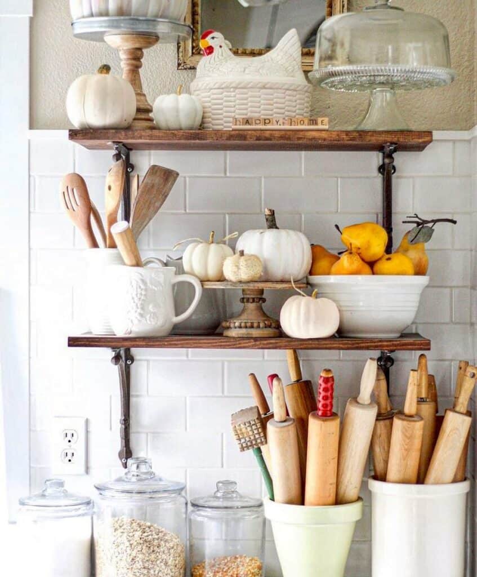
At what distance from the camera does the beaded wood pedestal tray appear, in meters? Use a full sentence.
From where the picture was taken, the beaded wood pedestal tray is about 2.4 metres away.
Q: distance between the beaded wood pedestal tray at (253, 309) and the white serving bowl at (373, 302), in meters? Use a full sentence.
The actual distance between the beaded wood pedestal tray at (253, 309) and the white serving bowl at (373, 302) is close to 0.2 metres.
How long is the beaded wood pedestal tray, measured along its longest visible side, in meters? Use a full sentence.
The longest side of the beaded wood pedestal tray is approximately 0.2 metres.
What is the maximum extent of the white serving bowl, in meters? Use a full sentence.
Lengthwise, the white serving bowl comes in at around 0.2 metres.
